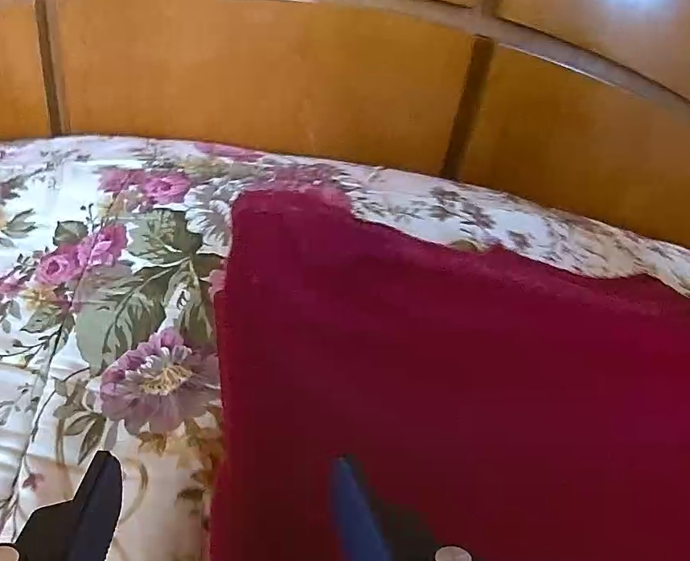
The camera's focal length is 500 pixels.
I'd like the distance from the camera to pixel (19, 13).

13.5 inches

Pixel (471, 481) is how far from the camera?

7.0 inches

What depth does the camera see pixel (65, 280) at?

9.2 inches

Along the viewing direction, how far away is pixel (269, 351)?

7.7 inches

At what distance from the camera does pixel (593, 253) appear?

13.9 inches

What depth does the camera see pixel (592, 446) at?

8.0 inches

